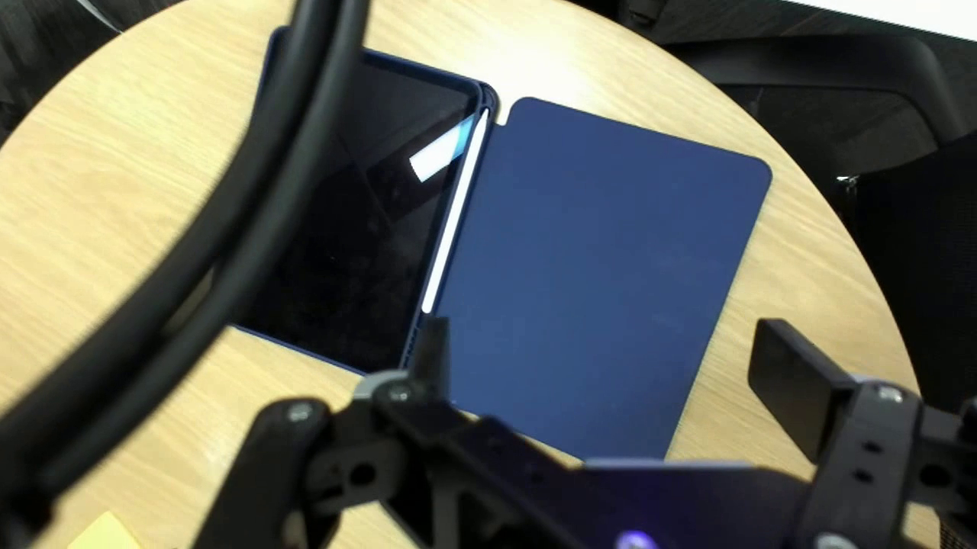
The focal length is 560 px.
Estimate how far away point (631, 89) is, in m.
0.41
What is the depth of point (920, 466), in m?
0.11
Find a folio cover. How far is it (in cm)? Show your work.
Pixel: (612, 212)
Edge pixels: (458, 238), (715, 324)
Size in the image = sqrt((715 - 458)^2 + (324 - 238)^2) = 271 px
Real size ≈ 20.5 cm
Distance from the camera = focal length * real size / size in the image = 560 * 20.5 / 271 = 42.4 cm
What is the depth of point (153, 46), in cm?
47.5
